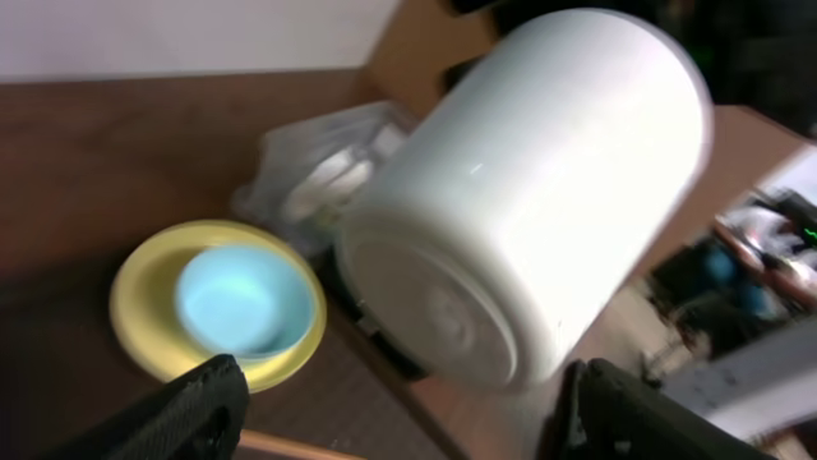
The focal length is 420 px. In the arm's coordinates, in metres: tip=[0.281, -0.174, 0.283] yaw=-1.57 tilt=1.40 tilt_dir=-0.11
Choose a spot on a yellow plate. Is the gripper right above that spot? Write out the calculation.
Yellow plate: at (155, 339)
Going straight down, the gripper lands at: (407, 377)
Offset right in the image ≈ -0.078 m
Offset up in the image ≈ 0.159 m
Image right, in the arm's axes = (cos(yaw), sin(yaw)) = (cos(-1.57), sin(-1.57)) = (0.001, -1.000)
Image up, in the arm's axes = (-sin(yaw), cos(yaw)) = (1.000, 0.001)
Move = offset right × image right + offset up × image up = -0.078 × (0.001, -1.000) + 0.159 × (1.000, 0.001) = (0.159, 0.078) m
New position = tip + move = (0.281, -0.174) + (0.159, 0.078) = (0.440, -0.096) m
Length of the move = √(0.159² + 0.078²) = 0.177 m
Lined up (within 0.02 m)? 0.177 ≥ 0.02, so no
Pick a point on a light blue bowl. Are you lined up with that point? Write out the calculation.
Light blue bowl: at (245, 299)
Going straight down, the gripper lands at: (407, 377)
Offset right in the image ≈ -0.024 m
Offset up in the image ≈ 0.231 m
Image right, in the arm's axes = (cos(yaw), sin(yaw)) = (cos(-1.57), sin(-1.57)) = (0.001, -1.000)
Image up, in the arm's axes = (-sin(yaw), cos(yaw)) = (1.000, 0.001)
Move = offset right × image right + offset up × image up = -0.024 × (0.001, -1.000) + 0.231 × (1.000, 0.001) = (0.231, 0.024) m
New position = tip + move = (0.281, -0.174) + (0.231, 0.024) = (0.512, -0.150) m
Length of the move = √(0.231² + 0.024²) = 0.232 m
Lined up (within 0.02 m)? 0.232 ≥ 0.02, so no
